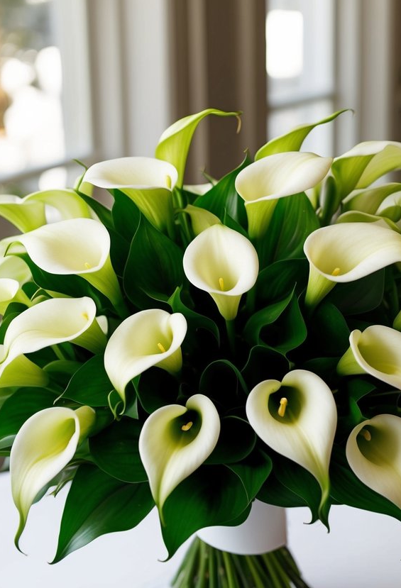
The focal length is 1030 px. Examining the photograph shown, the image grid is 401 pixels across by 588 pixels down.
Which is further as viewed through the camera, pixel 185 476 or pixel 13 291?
pixel 13 291

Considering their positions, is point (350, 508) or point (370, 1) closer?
point (350, 508)

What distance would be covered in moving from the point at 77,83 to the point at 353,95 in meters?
1.02

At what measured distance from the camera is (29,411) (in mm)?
767

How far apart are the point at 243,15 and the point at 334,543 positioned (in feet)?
4.58

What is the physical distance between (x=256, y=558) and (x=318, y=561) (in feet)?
0.53

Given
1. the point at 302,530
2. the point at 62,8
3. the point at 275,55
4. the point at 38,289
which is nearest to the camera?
the point at 38,289

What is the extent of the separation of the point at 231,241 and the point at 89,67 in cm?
135

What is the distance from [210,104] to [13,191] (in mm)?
1205

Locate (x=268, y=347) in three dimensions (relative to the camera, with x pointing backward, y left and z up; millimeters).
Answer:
(-711, -47, -37)

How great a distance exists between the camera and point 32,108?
187cm

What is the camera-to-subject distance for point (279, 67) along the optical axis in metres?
2.51

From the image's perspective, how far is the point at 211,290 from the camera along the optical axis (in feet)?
2.22

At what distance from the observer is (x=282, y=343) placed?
0.74 meters

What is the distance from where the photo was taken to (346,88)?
2771mm

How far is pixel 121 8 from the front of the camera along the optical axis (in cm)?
197

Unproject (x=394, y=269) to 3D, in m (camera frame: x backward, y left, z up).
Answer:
(-0.81, -0.15, 0.02)

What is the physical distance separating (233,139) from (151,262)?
1.45 meters

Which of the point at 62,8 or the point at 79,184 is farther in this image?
the point at 62,8

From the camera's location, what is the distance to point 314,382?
0.69 meters

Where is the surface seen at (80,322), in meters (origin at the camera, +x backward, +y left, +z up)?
(-0.73, 0.09, -0.02)

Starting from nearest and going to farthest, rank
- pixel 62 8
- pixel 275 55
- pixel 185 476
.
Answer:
1. pixel 185 476
2. pixel 62 8
3. pixel 275 55

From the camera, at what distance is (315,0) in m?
2.66
